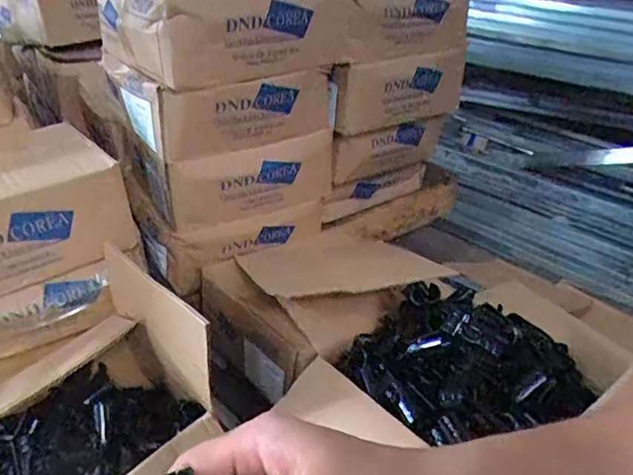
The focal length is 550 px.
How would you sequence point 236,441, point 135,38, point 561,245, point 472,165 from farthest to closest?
1. point 472,165
2. point 561,245
3. point 135,38
4. point 236,441

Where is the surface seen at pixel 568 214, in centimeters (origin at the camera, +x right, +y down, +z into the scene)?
(81.2, -7.3, 178.3)

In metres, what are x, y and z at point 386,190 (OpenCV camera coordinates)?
(0.172, -0.115, 1.352)

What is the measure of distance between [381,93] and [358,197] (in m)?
0.255

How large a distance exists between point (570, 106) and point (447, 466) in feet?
7.817

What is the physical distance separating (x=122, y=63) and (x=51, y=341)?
18.55 inches

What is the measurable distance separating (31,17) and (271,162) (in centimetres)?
98.2

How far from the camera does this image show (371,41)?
1.102m

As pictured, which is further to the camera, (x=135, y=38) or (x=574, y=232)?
(x=574, y=232)

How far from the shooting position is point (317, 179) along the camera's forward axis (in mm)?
1104

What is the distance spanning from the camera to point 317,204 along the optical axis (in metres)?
1.134

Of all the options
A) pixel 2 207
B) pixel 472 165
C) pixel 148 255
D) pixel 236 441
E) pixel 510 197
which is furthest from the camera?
pixel 472 165

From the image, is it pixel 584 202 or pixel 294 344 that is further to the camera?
pixel 584 202

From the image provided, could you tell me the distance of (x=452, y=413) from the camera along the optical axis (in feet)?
2.186

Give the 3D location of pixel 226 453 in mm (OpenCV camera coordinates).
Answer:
(-43, 103, 265)

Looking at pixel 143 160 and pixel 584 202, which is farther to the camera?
pixel 584 202

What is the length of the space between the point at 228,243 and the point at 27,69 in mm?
1113

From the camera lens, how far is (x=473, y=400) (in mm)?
678

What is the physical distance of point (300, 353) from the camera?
32.10 inches

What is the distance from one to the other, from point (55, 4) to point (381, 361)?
1.301m

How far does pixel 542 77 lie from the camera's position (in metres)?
2.292

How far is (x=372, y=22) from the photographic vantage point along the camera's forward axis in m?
1.066

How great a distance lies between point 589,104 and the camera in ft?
6.834
